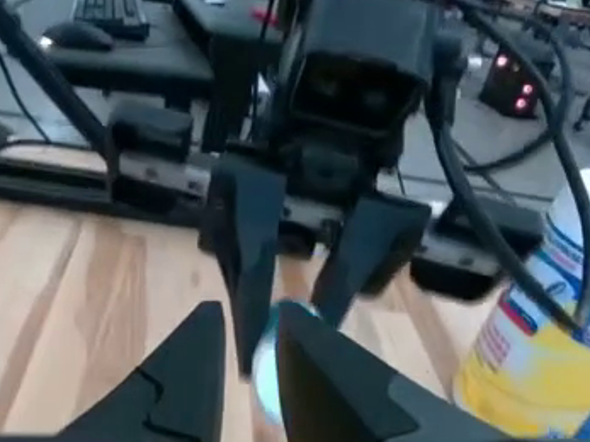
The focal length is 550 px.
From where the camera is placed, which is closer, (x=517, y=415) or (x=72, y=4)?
(x=517, y=415)

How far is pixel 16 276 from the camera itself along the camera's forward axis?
0.489 meters

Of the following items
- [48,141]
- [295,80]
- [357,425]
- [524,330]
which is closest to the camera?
[357,425]

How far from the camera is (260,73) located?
981mm

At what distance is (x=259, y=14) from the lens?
3.659ft

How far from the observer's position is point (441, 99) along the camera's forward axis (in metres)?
0.238

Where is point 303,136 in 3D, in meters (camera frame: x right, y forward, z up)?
(0.003, 0.243, 0.036)

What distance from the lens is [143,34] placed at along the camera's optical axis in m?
1.056

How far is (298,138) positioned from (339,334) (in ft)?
0.532

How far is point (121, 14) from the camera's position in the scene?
3.531 feet

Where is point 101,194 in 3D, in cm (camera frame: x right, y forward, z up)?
(-22.8, 62.5, 3.1)

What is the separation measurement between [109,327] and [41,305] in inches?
2.61

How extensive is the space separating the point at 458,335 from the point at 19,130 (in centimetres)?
61.9

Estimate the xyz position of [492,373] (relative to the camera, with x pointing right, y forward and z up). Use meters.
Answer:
(0.150, 0.459, -0.118)

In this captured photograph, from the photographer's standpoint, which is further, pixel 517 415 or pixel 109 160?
pixel 517 415

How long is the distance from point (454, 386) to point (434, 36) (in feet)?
1.200

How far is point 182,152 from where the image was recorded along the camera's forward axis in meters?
0.236

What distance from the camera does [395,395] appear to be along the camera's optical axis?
7.0 centimetres

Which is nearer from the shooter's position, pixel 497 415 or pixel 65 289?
pixel 497 415

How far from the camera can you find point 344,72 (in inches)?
8.46

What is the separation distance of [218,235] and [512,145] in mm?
4289

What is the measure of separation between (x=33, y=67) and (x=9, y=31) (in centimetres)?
3.9

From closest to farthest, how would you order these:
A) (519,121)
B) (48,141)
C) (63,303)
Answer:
(63,303)
(48,141)
(519,121)
